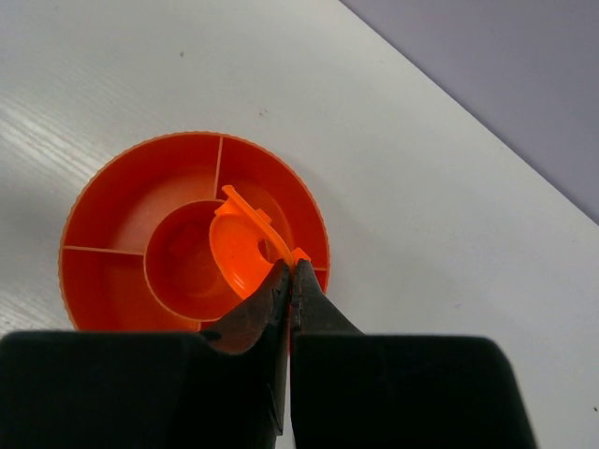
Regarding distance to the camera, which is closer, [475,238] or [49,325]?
[49,325]

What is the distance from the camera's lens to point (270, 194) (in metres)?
0.273

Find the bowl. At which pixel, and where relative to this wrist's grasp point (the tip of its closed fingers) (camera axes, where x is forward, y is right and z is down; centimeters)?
(112,166), offset (5.0, -10.1, -4.9)

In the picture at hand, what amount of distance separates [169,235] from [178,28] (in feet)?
0.639

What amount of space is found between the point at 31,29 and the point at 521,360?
53.4 cm

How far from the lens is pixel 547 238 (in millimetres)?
409

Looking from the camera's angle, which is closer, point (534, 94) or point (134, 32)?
point (134, 32)

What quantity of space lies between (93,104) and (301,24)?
0.196 meters

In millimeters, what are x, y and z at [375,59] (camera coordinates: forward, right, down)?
(364, 68, -162)

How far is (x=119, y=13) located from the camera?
29.6 cm

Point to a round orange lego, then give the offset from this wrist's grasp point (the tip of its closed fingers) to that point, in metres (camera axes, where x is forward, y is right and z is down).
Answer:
(241, 248), offset (0.005, -0.022, -0.008)

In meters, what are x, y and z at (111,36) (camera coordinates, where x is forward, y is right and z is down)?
(0.292, -0.157, -0.149)

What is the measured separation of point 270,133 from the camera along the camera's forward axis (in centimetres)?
32.4

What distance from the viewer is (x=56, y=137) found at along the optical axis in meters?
0.274

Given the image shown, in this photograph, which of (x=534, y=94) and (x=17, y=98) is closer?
(x=17, y=98)

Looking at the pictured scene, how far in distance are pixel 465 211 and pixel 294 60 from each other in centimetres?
22.7

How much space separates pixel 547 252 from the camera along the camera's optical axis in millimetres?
407

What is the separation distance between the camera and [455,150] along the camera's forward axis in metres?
0.382

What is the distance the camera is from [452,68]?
0.357m
